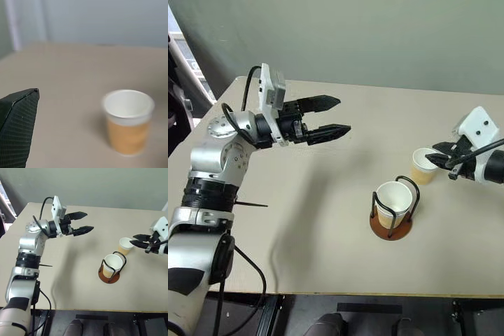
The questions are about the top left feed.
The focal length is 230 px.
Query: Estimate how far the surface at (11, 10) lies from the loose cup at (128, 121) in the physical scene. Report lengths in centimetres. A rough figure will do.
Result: 77
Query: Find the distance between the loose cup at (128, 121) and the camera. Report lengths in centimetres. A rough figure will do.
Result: 31
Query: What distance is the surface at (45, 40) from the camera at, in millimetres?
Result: 1057
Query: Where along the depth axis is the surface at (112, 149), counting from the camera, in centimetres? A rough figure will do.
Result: 37
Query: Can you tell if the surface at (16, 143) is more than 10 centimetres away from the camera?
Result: no
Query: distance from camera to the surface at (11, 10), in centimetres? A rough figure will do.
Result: 90
